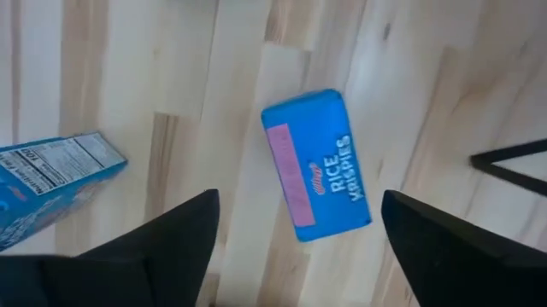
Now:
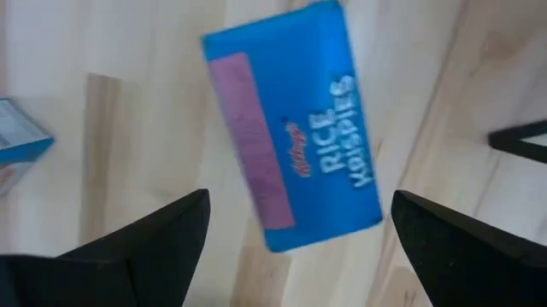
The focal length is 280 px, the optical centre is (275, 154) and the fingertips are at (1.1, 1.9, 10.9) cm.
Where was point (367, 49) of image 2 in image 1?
[368, 91]
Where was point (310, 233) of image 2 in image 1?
[325, 229]
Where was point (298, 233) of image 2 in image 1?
[317, 229]
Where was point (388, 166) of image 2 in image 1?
[389, 181]
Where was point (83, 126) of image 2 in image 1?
[149, 151]
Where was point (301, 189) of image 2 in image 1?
[319, 202]
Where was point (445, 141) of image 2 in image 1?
[435, 163]
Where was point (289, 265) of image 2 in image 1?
[307, 262]
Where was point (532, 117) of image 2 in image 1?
[503, 144]
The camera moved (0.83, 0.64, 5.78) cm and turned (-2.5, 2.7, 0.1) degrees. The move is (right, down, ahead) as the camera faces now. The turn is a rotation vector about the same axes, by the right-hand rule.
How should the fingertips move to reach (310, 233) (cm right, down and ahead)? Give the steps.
In image 1: (325, 229)
Lens distortion: small
Corrected for the turn = (325, 229) rotated by (2.5, -2.7, -0.1) degrees = (311, 215)
Shift in y = 215 - 233 = -18 px
Pixels from centre = 215 - 154 = 61 px
Depth = (focal length · move down - pixels from centre · move ahead) / shift = (280 · 0.64 - 61 · 5.78) / (-18) = (179.2 - 352.58) / (-18) = -173.38 / (-18) = 9.6 cm
Right of the camera = (x - centre x) · depth / focal length = (310 - 275) · 9.6 / 280 = 1.2 cm
Down from the camera = (y - centre y) · depth / focal length = (233 - 154) · 9.6 / 280 = 2.7 cm
From the fingertips = (right, down, depth) - fingertips = (1.2, 2.7, 9.6) - (1.1, 1.9, 10.9) = (0.1, 0.8, -1.3) cm
Would the fingertips close on that exact spot? yes
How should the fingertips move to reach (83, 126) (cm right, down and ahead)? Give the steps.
In image 1: (149, 151)
Lens distortion: small
Corrected for the turn = (149, 151) rotated by (2.5, -2.7, -0.1) degrees = (133, 139)
Shift in x = 133 - 83 = 50 px
Pixels from centre = 133 - 275 = -142 px
Depth = (focal length · move right - pixels from centre · move ahead) / shift = (280 · 0.83 - (-142) · 5.78) / 50 = (232.4 - (-820.76)) / 50 = 1053.16 / 50 = 21.1 cm
Right of the camera ≈ -14.7 cm
Down from the camera ≈ -2.1 cm
From the fingertips = (right, down, depth) - fingertips = (-14.7, -2.1, 21.1) - (1.1, 1.9, 10.9) = (-15.8, -4.0, 10.2) cm
Would the fingertips close on that exact spot? no
